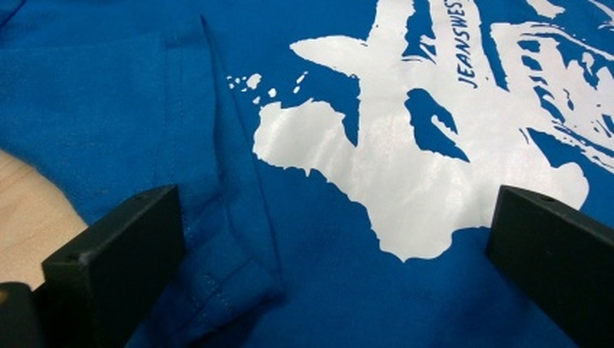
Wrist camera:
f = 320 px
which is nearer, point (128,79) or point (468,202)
Point (468,202)

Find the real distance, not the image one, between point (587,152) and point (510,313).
Roughly 2.6 inches

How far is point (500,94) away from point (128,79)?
Roughly 5.7 inches

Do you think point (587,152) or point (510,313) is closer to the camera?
Point (510,313)

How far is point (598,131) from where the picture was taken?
Roughly 4.5 inches

